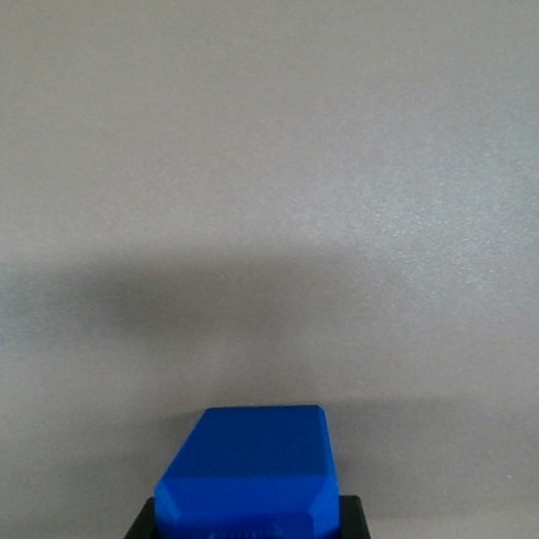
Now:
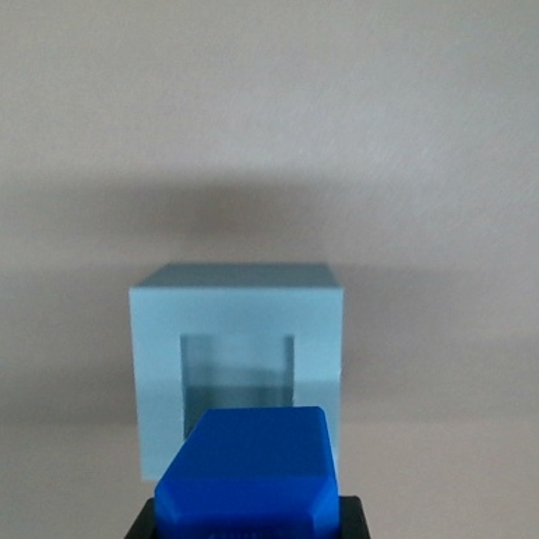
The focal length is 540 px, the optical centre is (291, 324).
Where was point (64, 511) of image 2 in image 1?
out of view
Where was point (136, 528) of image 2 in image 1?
on the gripper
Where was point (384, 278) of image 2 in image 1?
out of view
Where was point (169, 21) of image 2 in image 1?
out of view
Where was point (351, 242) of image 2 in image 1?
out of view
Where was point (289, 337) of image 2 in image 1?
out of view
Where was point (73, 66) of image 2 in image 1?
out of view
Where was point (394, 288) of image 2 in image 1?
out of view
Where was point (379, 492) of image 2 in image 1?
out of view
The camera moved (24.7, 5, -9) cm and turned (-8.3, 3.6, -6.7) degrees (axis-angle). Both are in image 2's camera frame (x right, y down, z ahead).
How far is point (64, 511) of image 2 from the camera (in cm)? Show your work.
Match in image 1: out of view, so can't triangulate
Depth ≈ 33.8 cm
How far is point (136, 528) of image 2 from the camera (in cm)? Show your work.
Match in image 1: it moves with the camera, so can't triangulate
Depth ≈ 13.0 cm
